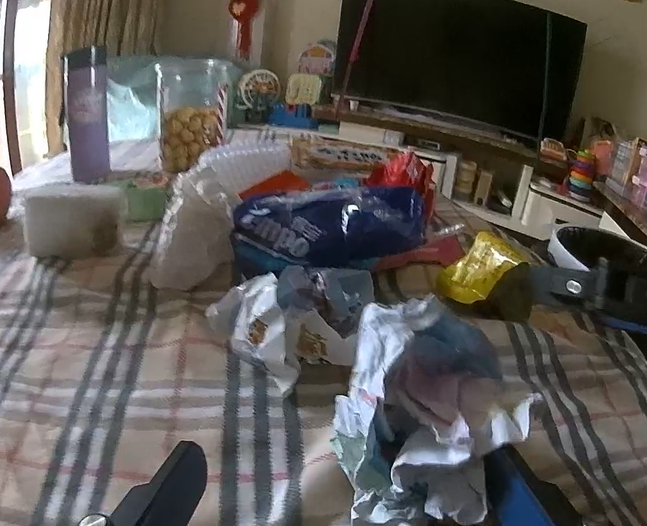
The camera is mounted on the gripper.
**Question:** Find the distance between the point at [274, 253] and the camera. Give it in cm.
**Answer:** 21.2

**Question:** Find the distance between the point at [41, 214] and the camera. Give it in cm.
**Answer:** 21.9

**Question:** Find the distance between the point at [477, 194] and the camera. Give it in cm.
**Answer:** 180.0

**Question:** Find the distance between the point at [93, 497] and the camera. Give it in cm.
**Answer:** 10.8

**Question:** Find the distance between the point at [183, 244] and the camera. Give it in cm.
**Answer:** 21.3

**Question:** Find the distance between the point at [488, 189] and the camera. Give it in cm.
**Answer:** 178.0

